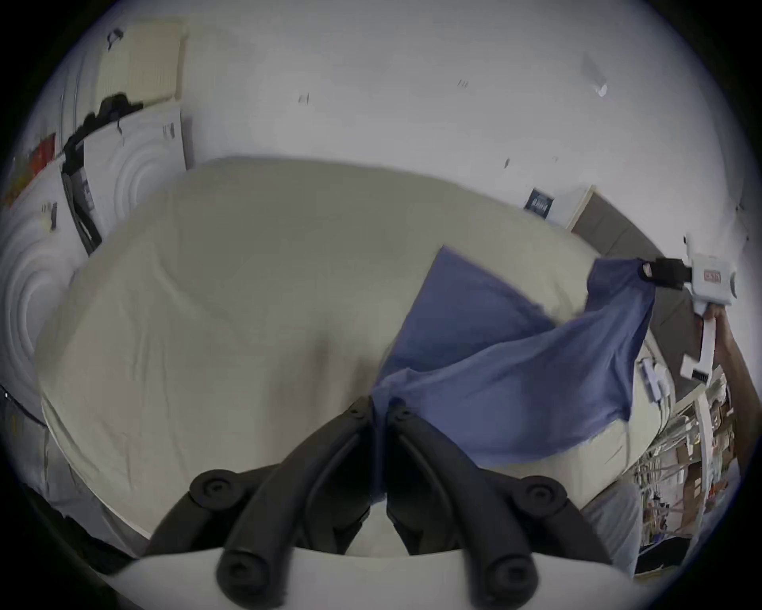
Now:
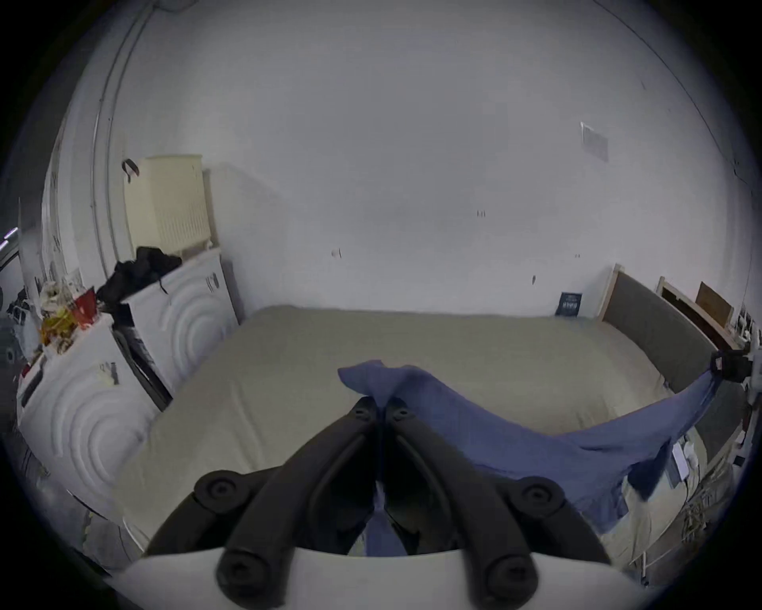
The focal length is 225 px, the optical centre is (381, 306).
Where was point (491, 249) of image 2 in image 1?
[470, 120]
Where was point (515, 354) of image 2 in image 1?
[484, 212]
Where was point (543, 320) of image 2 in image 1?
[514, 209]
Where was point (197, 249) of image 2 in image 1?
[159, 100]
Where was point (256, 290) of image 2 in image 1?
[211, 142]
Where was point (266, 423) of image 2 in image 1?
[191, 227]
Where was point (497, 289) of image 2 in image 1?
[470, 162]
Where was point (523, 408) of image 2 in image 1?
[495, 248]
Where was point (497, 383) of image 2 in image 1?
[464, 221]
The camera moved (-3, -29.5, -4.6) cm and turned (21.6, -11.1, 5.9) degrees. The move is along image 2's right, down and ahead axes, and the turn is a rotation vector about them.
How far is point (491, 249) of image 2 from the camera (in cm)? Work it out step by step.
In image 1: (470, 120)
Lens distortion: too large to triangulate
Depth: about 94.6 cm
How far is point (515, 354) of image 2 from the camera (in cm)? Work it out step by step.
In image 1: (484, 212)
Lens distortion: too large to triangulate
Depth: about 75.6 cm
